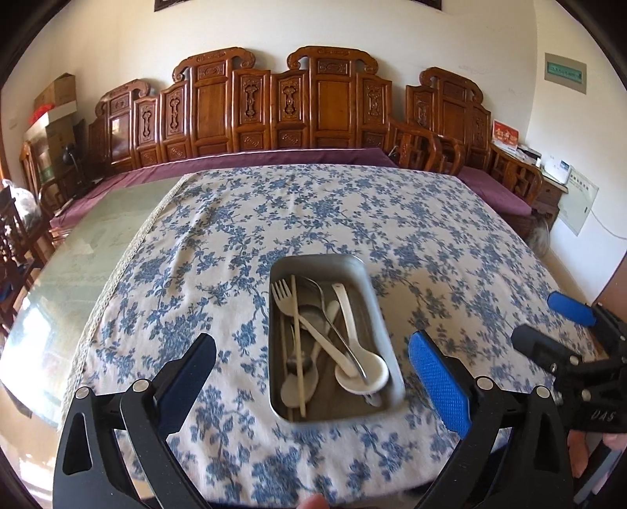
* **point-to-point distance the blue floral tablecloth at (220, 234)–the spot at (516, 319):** 22.5 in
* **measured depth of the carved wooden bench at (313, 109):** 45.1 in
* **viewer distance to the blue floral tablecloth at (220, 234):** 17.3 in
